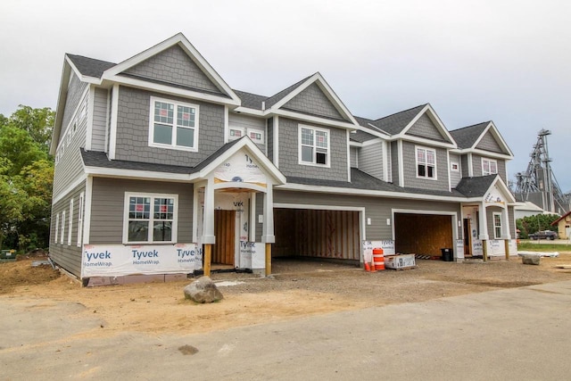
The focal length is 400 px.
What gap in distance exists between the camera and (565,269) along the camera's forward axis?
1691 centimetres

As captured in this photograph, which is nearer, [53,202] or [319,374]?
[319,374]

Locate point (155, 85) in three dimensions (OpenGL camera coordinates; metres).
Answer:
(-4.19, 3.40, -12.95)

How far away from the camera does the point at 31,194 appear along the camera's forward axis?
2617 cm

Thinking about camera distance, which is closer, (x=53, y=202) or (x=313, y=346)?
(x=313, y=346)

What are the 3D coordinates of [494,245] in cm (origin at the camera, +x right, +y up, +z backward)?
(1208, -319, -2314)

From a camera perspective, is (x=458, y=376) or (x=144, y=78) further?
(x=144, y=78)

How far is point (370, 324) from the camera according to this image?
679 cm

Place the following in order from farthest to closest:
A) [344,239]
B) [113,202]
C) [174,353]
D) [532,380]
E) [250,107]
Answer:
1. [344,239]
2. [250,107]
3. [113,202]
4. [174,353]
5. [532,380]

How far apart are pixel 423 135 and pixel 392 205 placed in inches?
182

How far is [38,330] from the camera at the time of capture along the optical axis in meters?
6.49

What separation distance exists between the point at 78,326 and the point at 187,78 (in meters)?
9.51

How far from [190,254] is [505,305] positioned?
8840 mm

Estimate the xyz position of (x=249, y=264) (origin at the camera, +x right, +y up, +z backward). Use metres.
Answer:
(-1.27, -2.60, -14.10)

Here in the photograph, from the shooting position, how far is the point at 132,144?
12.5 meters

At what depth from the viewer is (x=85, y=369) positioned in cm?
458

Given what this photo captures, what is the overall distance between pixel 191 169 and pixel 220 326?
279 inches

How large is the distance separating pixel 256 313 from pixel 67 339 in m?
3.25

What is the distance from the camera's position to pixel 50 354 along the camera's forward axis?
5.16 metres

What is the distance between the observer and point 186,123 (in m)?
13.6

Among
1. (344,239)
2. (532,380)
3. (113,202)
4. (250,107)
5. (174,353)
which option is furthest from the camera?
(344,239)

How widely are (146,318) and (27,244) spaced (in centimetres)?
2247

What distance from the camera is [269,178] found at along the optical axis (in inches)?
535
